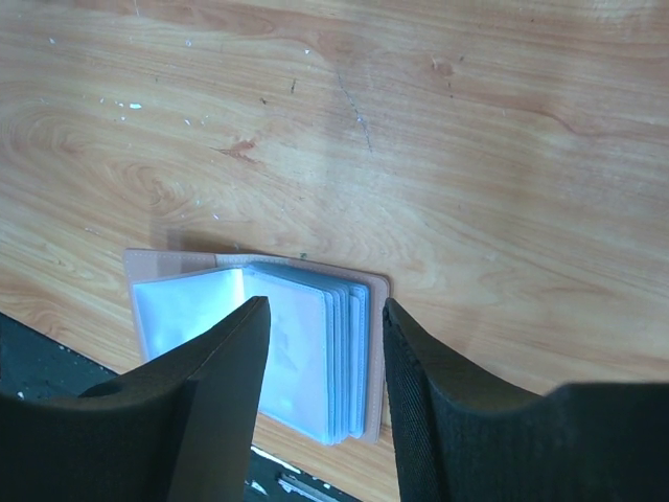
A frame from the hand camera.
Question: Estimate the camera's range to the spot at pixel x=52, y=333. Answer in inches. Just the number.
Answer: 14.9

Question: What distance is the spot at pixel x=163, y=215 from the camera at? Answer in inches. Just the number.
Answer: 11.0

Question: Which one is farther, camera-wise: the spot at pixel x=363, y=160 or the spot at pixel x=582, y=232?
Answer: spot at pixel x=363, y=160

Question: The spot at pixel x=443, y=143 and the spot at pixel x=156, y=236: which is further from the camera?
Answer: spot at pixel x=156, y=236

